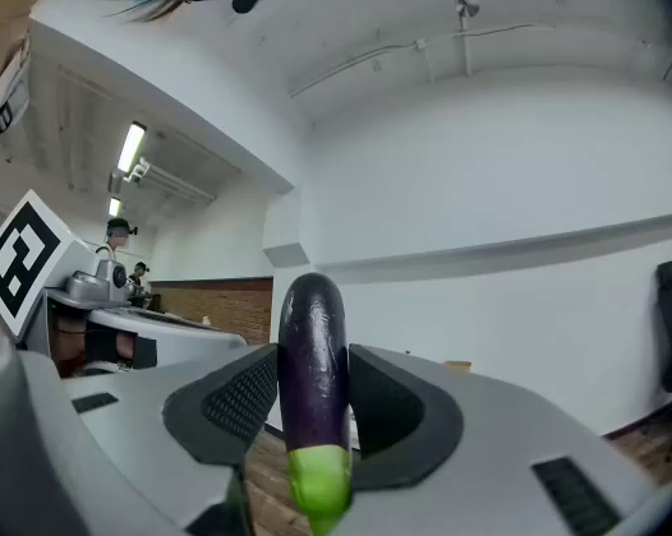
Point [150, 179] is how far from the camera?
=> approx. 220.2 cm
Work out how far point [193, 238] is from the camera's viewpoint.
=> approx. 312.6 cm
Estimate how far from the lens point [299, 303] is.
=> approx. 12.0 cm
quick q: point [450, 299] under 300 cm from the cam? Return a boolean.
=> true
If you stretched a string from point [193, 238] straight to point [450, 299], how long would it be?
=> approx. 408.9 cm
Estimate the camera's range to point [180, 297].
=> approx. 325.4 cm
